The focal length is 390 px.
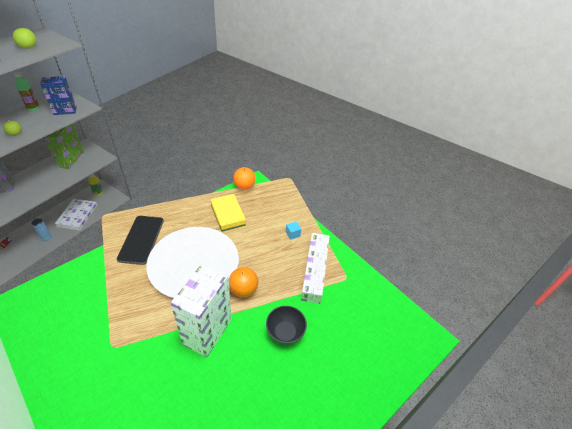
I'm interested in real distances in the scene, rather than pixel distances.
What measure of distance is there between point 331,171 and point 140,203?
4.179 feet

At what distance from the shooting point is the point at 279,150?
111.47 inches

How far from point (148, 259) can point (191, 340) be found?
0.271 meters

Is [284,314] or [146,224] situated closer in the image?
[284,314]

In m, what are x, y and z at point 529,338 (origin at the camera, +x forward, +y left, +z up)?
(1.901, -1.198, -0.610)

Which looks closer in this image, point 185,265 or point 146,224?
point 185,265

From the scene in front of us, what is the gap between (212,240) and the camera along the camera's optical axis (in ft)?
3.365

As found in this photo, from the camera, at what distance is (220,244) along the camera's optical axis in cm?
101.8

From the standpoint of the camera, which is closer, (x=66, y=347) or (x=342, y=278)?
(x=66, y=347)

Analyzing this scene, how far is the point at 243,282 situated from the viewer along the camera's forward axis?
88.1cm

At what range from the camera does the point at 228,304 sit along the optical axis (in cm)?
82.3

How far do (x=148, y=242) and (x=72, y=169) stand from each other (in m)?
1.360

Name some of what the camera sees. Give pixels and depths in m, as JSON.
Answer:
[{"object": "box", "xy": [202, 309], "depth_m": 0.702}, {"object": "phone", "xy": [140, 240], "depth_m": 1.013}, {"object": "bowl", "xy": [286, 324], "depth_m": 0.877}]

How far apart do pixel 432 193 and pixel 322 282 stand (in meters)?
1.936

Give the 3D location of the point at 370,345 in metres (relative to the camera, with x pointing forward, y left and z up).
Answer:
(0.859, -0.187, -0.292)

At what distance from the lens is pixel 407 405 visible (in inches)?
64.89

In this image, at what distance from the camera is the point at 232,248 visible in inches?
39.59

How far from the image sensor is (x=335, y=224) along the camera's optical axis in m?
2.354
